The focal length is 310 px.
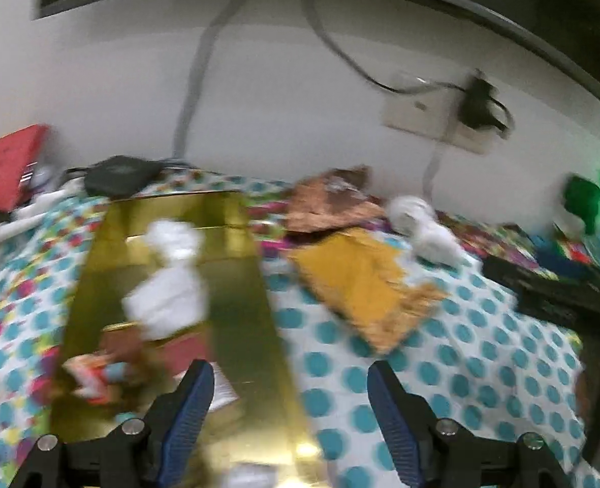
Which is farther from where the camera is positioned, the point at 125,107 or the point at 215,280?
the point at 125,107

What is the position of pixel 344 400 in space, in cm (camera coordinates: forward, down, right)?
(21.6, 11.8, 3.5)

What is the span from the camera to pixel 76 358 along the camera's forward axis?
15.1 centimetres

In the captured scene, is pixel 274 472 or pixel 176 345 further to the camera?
pixel 176 345

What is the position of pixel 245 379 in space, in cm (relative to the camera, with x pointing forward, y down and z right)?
(21.5, 10.0, -4.1)

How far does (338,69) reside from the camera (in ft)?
1.255

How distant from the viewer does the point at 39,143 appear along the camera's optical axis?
39.6 cm

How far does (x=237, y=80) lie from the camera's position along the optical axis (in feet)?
1.313

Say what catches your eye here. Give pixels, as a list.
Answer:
- glossy gold tray (264,316)

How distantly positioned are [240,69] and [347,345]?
382 mm

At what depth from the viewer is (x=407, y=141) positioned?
0.435 meters

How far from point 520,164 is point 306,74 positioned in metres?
0.378

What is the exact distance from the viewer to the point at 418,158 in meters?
0.448

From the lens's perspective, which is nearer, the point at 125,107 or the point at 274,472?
the point at 274,472

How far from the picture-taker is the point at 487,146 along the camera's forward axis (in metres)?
0.416

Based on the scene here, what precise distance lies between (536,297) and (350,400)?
6.11 inches

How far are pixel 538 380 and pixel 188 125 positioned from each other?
0.578 metres

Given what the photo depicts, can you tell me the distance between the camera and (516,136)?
1.303 feet
